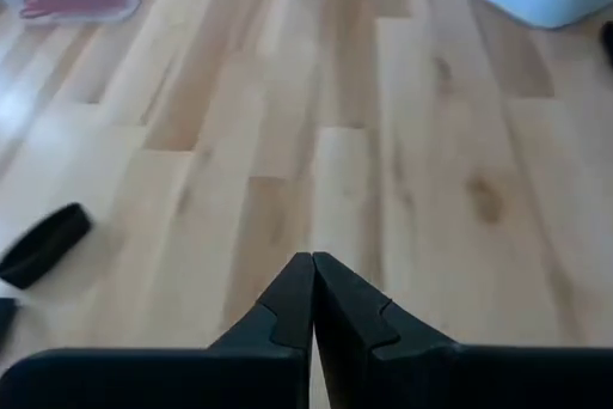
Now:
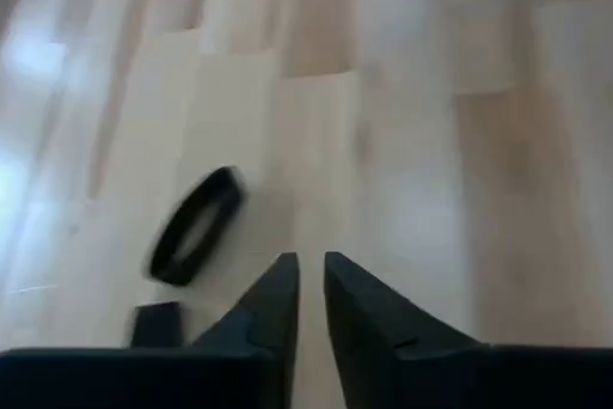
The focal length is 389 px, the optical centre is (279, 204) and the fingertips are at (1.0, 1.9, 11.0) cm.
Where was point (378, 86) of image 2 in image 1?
[206, 165]
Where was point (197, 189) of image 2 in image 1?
[54, 215]
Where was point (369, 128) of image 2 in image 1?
[191, 193]
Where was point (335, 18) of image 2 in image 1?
[194, 113]
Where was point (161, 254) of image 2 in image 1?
[10, 260]
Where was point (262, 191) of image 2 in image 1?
[103, 226]
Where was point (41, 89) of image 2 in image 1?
out of view
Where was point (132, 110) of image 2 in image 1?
[26, 155]
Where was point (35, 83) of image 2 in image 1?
out of view
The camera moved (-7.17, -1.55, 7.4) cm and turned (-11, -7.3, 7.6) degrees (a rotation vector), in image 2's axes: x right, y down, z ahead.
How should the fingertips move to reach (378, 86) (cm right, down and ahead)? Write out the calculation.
Same point in image 1: (206, 165)
Lens distortion: small
Without the rotation = (206, 165) rotated by (11, 7.3, -7.6) degrees = (245, 96)
Parallax in x = 245 - 378 = -133 px
Pixels from centre = 245 - 279 = -34 px
Depth = (focal length * move right - pixels from centre * move ahead) / parallax = (389 * (-7.17) - (-34) * 7.4) / (-133) = (-2789.13 - (-251.6)) / (-133) = -2537.53 / (-133) = 19.1 cm
Right of the camera = (x - centre x) * depth / focal length = (378 - 279) * 19.1 / 389 = 4.9 cm
Down from the camera = (y - centre y) * depth / focal length = (86 - 204) * 19.1 / 389 = -5.8 cm
From the fingertips = (right, down, depth) - fingertips = (4.9, -5.8, 19.1) - (1.0, 1.9, 11.0) = (3.9, -7.7, 8.1) cm
Is that point where the fingertips would close? no
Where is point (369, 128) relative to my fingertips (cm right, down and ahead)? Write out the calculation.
Same point in image 1: (191, 193)
Lens distortion: small
Without the rotation = (191, 193) rotated by (11, 7.3, -7.6) degrees = (235, 127)
Parallax in x = 235 - 369 = -134 px
Pixels from centre = 235 - 279 = -44 px
Depth = (focal length * move right - pixels from centre * move ahead) / parallax = (389 * (-7.17) - (-44) * 7.4) / (-134) = (-2789.13 - (-325.6)) / (-134) = -2463.53 / (-134) = 18.4 cm
Right of the camera = (x - centre x) * depth / focal length = (369 - 279) * 18.4 / 389 = 4.3 cm
Down from the camera = (y - centre y) * depth / focal length = (128 - 204) * 18.4 / 389 = -3.6 cm
From the fingertips = (right, down, depth) - fingertips = (4.3, -3.6, 18.4) - (1.0, 1.9, 11.0) = (3.3, -5.5, 7.4) cm
Is that point where the fingertips would close? no
